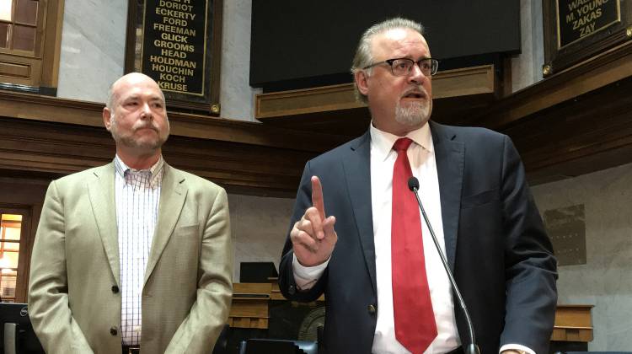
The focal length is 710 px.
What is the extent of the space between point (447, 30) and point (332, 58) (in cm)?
111

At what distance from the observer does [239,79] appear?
7.14 m

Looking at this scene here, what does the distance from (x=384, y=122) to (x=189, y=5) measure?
5.23m

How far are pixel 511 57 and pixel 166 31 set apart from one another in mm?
3270

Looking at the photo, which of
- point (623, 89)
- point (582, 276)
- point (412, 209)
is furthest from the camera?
point (582, 276)

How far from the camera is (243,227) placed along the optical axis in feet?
24.8

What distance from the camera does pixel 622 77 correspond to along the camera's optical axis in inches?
196

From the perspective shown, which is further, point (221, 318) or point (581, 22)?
point (581, 22)

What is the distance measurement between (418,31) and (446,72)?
393cm

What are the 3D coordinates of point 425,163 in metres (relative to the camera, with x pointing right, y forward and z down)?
(0.33, 2.13, -0.04)

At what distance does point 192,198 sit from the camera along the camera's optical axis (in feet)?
9.06

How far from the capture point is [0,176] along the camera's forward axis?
263 inches

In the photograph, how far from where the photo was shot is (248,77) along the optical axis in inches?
282

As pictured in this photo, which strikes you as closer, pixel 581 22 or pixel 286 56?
pixel 581 22

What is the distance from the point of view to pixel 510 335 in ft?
5.71

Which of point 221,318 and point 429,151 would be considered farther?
point 221,318

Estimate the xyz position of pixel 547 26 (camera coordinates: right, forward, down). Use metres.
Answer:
(1.96, 6.04, -1.28)

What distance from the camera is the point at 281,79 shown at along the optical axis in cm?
686

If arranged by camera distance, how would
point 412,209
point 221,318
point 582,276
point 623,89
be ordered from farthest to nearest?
point 582,276, point 623,89, point 221,318, point 412,209

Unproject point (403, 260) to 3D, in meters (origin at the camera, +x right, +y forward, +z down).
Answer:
(0.24, 1.92, 0.22)

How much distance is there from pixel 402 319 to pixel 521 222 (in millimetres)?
417

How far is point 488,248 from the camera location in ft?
6.28

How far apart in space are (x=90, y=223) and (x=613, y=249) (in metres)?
4.73
